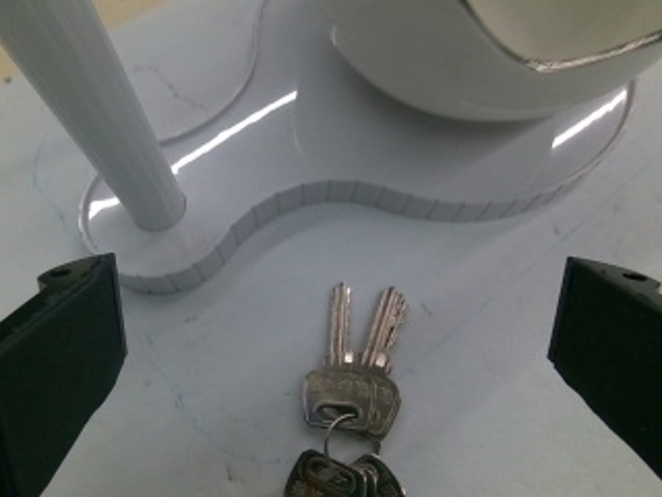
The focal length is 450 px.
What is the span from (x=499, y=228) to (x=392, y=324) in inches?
2.40

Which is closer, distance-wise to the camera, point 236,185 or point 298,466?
point 298,466

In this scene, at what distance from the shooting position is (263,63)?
193mm

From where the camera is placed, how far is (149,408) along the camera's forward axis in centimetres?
15.0

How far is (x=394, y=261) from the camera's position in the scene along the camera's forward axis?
17.8 cm

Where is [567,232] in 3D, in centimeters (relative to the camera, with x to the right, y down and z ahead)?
(9.5, -0.6, 18.9)

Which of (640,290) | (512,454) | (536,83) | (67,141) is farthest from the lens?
(67,141)

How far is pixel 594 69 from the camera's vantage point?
13.4cm

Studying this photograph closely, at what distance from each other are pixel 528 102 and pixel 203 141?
11.6 cm

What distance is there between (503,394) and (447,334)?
27mm

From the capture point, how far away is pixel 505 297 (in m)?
0.18

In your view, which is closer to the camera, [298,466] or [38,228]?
[298,466]

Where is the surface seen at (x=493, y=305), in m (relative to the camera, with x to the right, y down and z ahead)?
(0.061, 0.021, 0.175)

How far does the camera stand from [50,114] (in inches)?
7.48

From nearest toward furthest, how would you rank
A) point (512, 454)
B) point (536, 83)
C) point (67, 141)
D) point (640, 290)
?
point (640, 290)
point (536, 83)
point (512, 454)
point (67, 141)

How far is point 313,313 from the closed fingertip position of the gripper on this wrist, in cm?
5.7

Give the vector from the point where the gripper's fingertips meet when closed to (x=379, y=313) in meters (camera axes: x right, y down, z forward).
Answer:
(0.018, 0.017, 0.055)

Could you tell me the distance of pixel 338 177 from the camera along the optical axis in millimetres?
175

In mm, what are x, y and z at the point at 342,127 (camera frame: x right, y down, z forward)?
(4, -49, 182)

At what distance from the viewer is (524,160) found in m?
0.18

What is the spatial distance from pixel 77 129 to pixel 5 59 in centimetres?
16.8

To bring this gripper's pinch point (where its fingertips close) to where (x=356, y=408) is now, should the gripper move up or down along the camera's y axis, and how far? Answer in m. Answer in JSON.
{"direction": "down", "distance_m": 0.047}

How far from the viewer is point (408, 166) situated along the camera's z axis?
0.588ft

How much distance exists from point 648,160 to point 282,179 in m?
0.16

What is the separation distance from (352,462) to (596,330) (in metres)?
0.09

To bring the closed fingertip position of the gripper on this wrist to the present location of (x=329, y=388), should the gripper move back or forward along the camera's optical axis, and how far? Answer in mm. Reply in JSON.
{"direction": "forward", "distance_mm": 41}

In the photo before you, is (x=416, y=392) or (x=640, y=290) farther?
(x=416, y=392)
